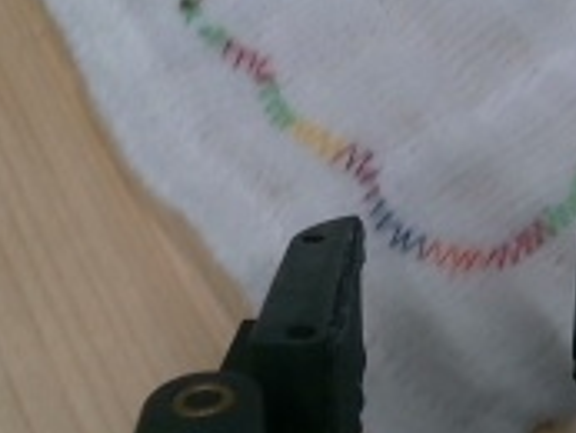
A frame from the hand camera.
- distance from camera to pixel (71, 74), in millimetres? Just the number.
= 144
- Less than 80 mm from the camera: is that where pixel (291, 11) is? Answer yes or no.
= no
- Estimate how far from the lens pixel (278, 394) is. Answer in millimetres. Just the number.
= 69
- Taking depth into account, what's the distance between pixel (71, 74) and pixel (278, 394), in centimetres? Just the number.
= 10
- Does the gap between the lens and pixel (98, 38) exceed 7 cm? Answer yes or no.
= yes
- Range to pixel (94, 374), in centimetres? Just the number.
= 12
